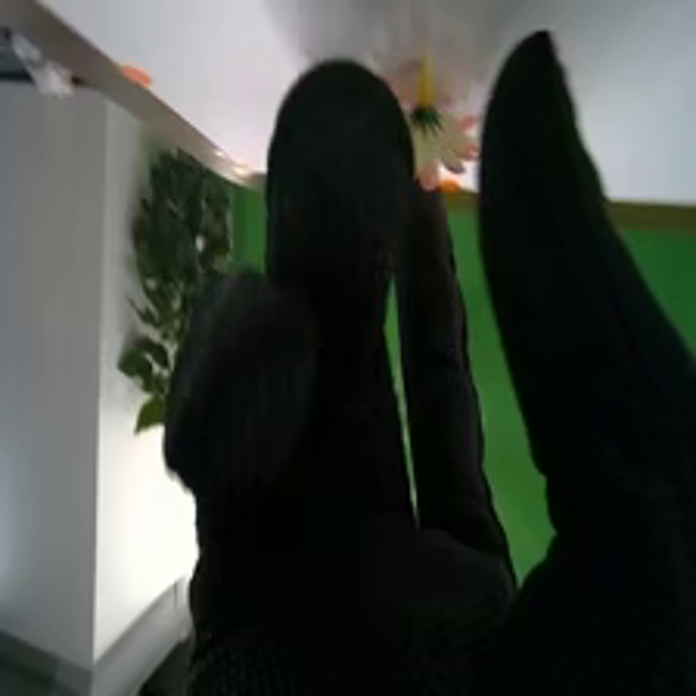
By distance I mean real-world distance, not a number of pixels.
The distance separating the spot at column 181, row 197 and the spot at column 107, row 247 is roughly 0.55 m.
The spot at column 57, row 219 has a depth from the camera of 2.56 m.
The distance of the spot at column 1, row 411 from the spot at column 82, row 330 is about 0.76 m.
